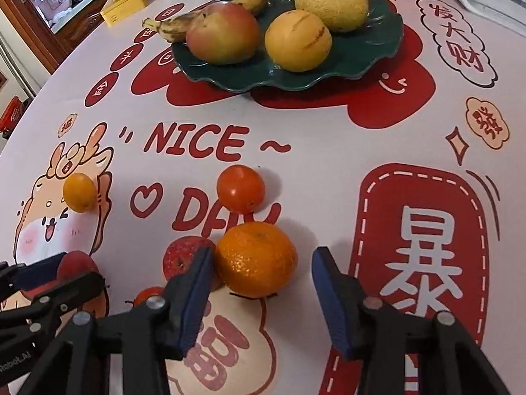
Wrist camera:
If I stand where the camera is, which way do I move my hand to go from the large orange at column 256, row 257 to the banana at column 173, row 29, left or right? Answer: Left
If the camera moved only as far as the red apple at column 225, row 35 is away, would it still fall short of the large orange at column 256, row 257? Answer: No
If you stood in front of the camera looking at it, would the banana be on your left? Answer: No
